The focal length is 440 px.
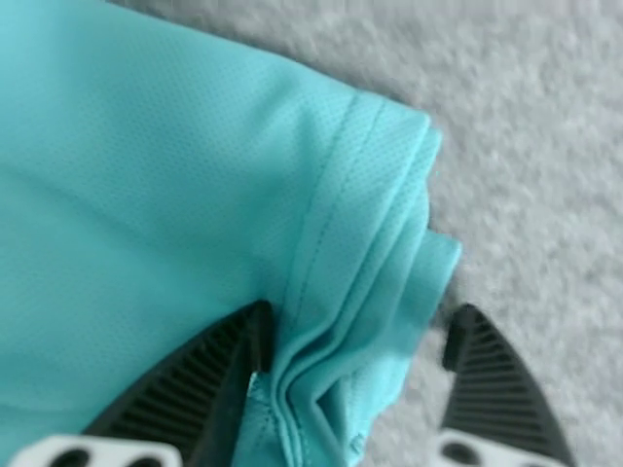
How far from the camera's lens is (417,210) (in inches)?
4.14

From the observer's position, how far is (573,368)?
11.6cm

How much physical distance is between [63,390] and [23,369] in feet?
0.039

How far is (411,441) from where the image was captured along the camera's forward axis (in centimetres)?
11.9

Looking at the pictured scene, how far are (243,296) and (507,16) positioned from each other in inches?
3.85

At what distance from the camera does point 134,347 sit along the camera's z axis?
0.114 meters

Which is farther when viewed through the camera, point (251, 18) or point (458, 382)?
point (251, 18)

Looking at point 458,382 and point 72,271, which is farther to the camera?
point 72,271

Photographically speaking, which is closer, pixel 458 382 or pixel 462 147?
pixel 458 382

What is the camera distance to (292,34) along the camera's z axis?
0.115 metres

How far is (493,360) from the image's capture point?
95 millimetres

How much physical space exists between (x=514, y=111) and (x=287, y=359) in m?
0.085

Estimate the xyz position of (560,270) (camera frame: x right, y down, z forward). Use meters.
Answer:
(0.063, 0.010, 0.115)

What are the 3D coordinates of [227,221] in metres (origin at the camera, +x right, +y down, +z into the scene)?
(-0.023, -0.003, 0.112)

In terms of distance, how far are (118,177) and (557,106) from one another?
0.112m

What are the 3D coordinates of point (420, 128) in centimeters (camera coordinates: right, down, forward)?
(2.4, -2.5, 10.3)

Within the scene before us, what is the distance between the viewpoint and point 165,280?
113 mm

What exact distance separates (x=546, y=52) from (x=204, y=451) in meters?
0.121

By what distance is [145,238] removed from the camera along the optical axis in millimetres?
112

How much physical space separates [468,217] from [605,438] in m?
0.070

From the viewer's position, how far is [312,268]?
108 mm
